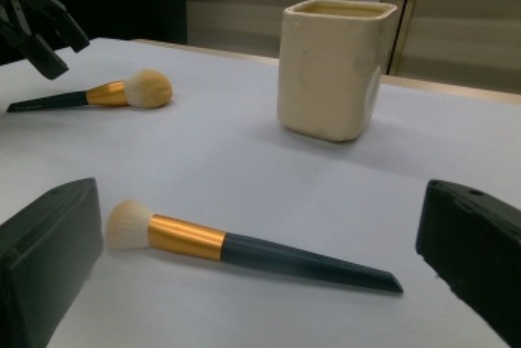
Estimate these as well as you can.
Q: If your gaze crosses the photo side to side and lands on the cup near (331, 57) earlier than the golden ferrule near (177, 236), which edge is it heading toward, left or right?
A: Left
Q: An instruction says 'move ___ from the cup near (331, 57) to reach the golden ferrule near (177, 236)' in the camera's view. Which word would make it wrong, right or left?
A: Right
Q: Sweeping your eyes across from the right edge, would the large makeup brush near (136, 230) be seen before or after the midpoint?
A: After
